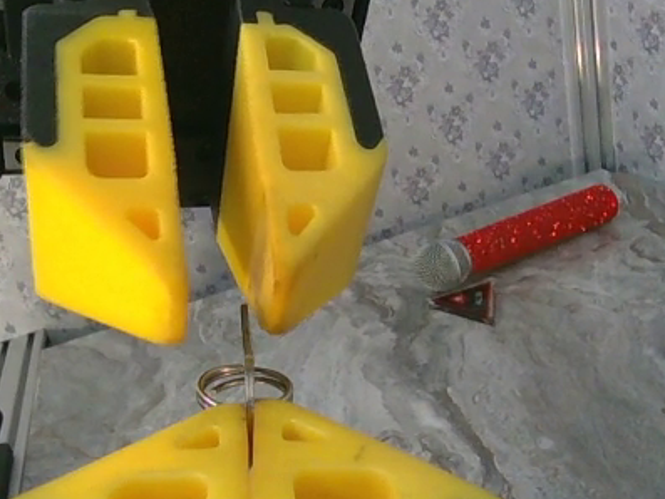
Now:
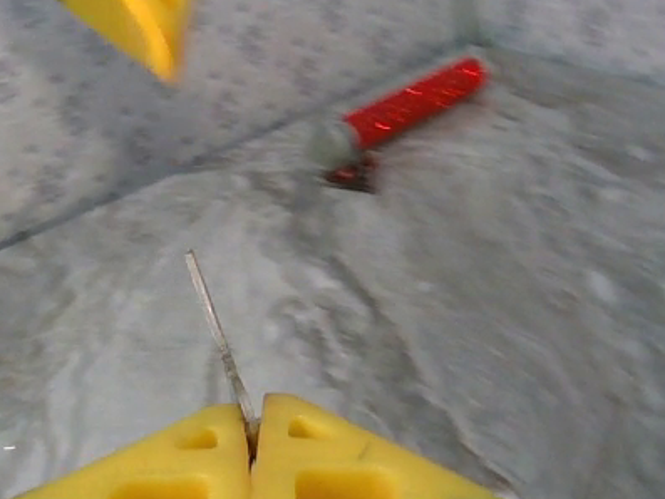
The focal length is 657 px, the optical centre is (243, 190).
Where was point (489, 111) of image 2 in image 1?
[620, 245]
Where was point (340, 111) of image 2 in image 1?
[454, 228]
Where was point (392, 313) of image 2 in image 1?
[508, 470]
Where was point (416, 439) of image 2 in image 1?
out of view
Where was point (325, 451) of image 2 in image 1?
on the gripper
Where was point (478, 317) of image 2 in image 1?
[610, 492]
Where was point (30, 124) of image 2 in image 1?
hidden
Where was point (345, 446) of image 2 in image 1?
on the gripper
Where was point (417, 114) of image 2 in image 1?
[540, 241]
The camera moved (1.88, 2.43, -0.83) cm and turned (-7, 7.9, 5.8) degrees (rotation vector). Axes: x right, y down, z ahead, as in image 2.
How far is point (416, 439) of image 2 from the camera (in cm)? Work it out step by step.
Match in image 1: out of view, so can't triangulate
Depth by eye ≈ 36.7 cm
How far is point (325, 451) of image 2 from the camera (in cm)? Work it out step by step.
Match in image 1: it moves with the camera, so can't triangulate
Depth by eye ≈ 7.5 cm
